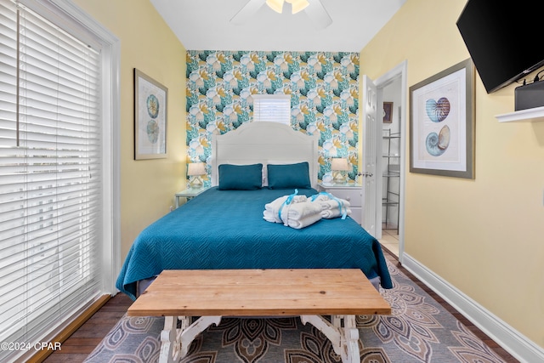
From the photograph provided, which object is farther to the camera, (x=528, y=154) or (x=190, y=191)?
(x=190, y=191)

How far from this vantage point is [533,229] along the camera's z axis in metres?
1.59

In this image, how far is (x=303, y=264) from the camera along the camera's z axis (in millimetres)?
1697

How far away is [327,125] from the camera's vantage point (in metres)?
4.35

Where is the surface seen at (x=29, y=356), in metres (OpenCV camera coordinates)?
(-1.33, 0.96, 1.56)

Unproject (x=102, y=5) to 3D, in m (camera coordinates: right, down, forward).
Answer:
(-1.28, -1.33, 2.15)

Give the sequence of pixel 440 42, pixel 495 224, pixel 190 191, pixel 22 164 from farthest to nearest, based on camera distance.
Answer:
pixel 190 191 → pixel 440 42 → pixel 495 224 → pixel 22 164

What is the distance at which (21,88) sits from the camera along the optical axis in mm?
1549

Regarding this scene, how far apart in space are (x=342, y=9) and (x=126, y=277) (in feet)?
10.6

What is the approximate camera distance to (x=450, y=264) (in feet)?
7.49

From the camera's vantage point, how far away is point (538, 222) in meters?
1.56

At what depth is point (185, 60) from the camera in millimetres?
4262

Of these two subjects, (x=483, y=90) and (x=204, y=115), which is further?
(x=204, y=115)

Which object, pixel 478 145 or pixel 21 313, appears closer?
pixel 21 313

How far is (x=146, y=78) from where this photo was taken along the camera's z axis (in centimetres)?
292

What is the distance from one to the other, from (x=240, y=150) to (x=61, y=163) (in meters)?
2.51

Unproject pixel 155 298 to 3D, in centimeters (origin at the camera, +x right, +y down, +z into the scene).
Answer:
(-54, 55, 133)

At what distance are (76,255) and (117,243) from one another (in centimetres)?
37

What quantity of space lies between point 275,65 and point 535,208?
3.59m

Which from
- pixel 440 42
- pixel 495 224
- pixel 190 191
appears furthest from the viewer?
pixel 190 191

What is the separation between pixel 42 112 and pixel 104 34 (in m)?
0.86

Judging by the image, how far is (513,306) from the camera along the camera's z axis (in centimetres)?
168

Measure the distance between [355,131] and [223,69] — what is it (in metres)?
2.20
